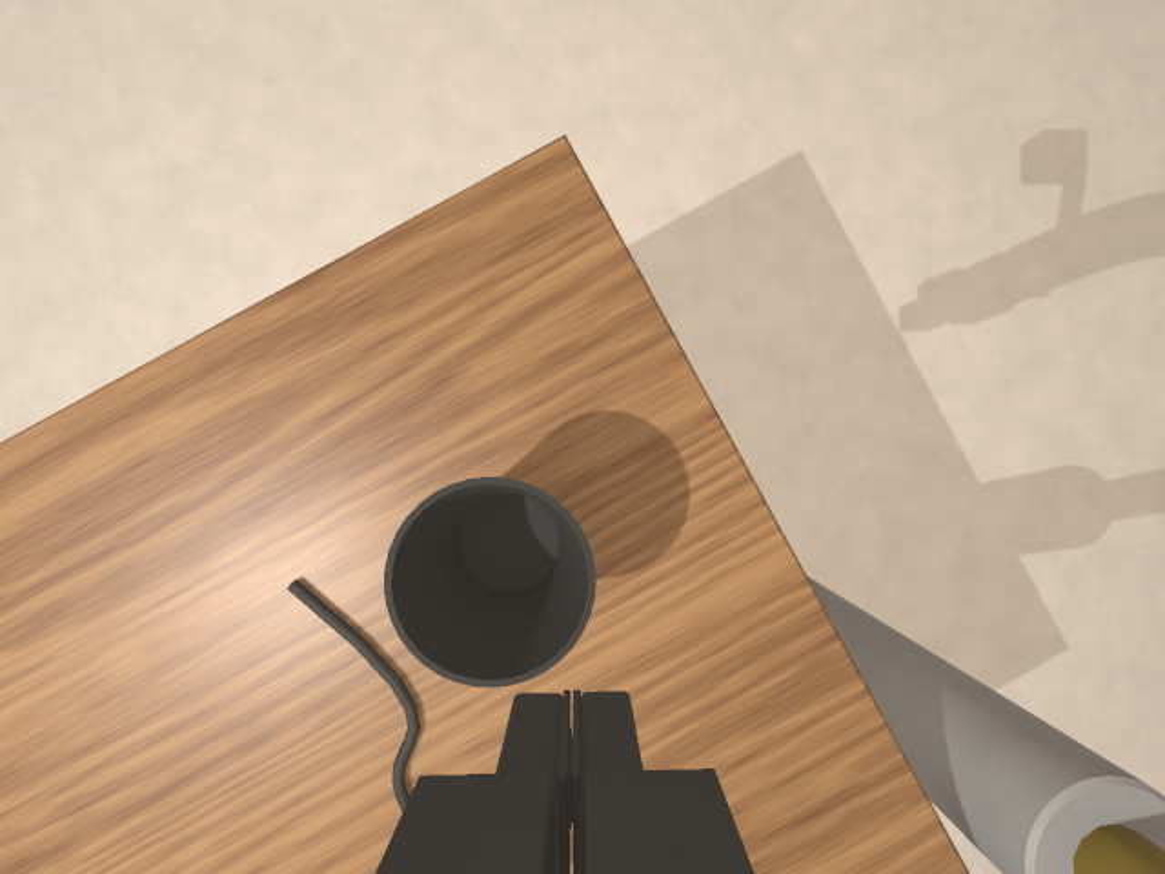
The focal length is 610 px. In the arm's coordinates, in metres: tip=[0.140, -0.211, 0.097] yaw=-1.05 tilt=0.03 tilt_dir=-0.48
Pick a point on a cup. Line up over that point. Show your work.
Cup: pixel (490, 581)
Where the gripper would land: (570, 601)
Offset right in the picture ≈ -0.042 m
Offset up in the picture ≈ -0.005 m, after correcting for the viewing angle (in raw pixels, the point is above the landing spot)
Picture right, in the arm's axes = (cos(yaw), sin(yaw)) = (cos(-1.05), sin(-1.05)) = (0.498, -0.867)
Picture up, in the arm's axes = (-sin(yaw), cos(yaw)) = (0.867, 0.498)
Move = offset right * picture right + offset up * picture up = -0.042 * (0.498, -0.867) + (-0.005) * (0.867, 0.498) = (-0.025, 0.034) m
Goal = tip + move = (0.140, -0.211) + (-0.025, 0.034) = (0.115, -0.177) m
Length of the move = sqrt((-0.025)^2 + 0.034^2) = 0.042 m
Lined up to begin with (within 0.02 m)? 0.042 >= 0.02, so no
